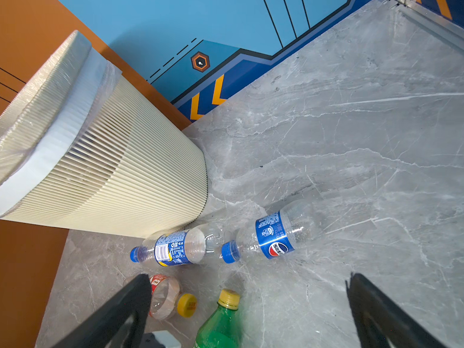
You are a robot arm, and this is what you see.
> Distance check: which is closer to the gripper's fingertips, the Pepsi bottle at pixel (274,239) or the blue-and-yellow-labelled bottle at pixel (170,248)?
Pepsi bottle
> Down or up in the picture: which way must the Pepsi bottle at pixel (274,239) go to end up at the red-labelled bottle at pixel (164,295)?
down
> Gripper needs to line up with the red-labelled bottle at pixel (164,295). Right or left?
left
